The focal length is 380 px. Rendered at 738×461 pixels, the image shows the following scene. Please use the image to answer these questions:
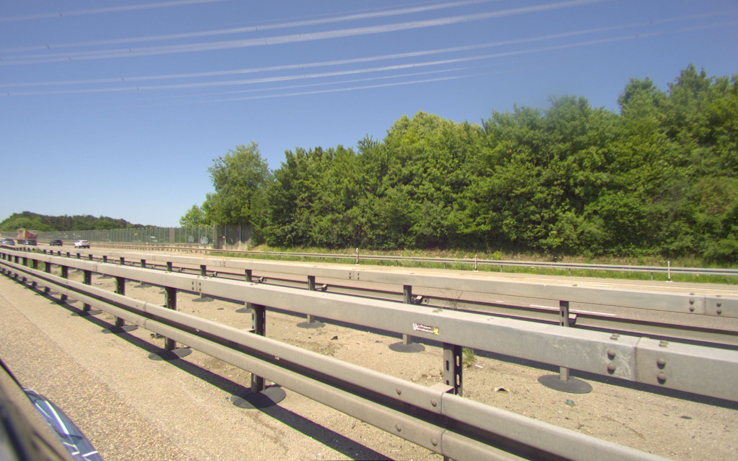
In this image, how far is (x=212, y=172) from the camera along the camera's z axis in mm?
50730

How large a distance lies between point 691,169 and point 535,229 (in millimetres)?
10370

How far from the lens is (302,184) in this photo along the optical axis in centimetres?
4234

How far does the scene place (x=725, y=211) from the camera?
2284 centimetres

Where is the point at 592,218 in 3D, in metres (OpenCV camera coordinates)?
(16.08, -0.71, 26.87)

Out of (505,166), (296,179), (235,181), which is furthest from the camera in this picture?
(235,181)

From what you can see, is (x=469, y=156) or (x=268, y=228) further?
(x=268, y=228)

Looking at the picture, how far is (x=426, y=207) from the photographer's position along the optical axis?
3354 centimetres

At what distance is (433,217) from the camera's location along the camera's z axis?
3245 centimetres

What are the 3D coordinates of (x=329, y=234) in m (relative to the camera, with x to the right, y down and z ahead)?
(-3.41, 0.54, 39.34)

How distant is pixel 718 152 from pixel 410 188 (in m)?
21.9

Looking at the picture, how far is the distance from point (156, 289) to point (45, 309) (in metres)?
3.44

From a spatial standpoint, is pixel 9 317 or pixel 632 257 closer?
pixel 9 317

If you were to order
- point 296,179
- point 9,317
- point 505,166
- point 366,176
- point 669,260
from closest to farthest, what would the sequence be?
1. point 9,317
2. point 669,260
3. point 505,166
4. point 366,176
5. point 296,179

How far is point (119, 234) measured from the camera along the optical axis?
74.3 m

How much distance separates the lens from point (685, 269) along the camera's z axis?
66.3 ft

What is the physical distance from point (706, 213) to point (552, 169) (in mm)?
8966

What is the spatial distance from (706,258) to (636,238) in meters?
3.65

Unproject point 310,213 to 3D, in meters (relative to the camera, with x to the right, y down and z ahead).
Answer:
(-6.10, -1.75, 44.14)

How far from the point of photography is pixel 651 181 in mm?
25704

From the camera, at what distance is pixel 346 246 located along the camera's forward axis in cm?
3869

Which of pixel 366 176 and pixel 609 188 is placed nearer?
pixel 609 188

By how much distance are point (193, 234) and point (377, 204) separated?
30.1 m
